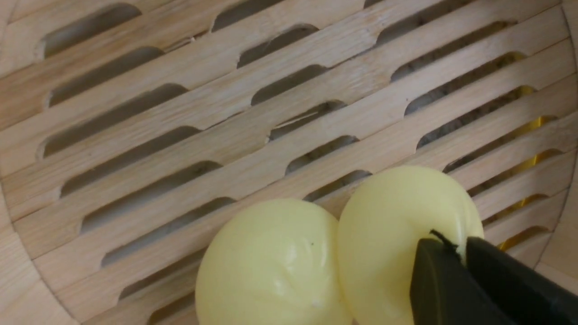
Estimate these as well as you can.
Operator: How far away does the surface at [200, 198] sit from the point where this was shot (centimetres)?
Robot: That's 14.5 centimeters.
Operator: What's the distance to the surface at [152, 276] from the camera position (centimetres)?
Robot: Maybe 14.6 centimeters.
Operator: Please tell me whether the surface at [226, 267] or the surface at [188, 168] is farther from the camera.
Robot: Farther: the surface at [188, 168]
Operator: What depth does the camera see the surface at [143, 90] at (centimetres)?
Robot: 13.6 centimeters or so.
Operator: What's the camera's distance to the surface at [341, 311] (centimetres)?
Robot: Roughly 12.3 centimeters from the viewpoint.
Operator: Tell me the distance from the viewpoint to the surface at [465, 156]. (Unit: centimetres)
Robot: Close to 16.1 centimeters.
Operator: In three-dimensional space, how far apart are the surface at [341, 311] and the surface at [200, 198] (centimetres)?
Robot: That's roughly 6.1 centimeters.
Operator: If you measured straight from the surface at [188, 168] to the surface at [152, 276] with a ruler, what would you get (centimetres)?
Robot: I get 4.1 centimeters.
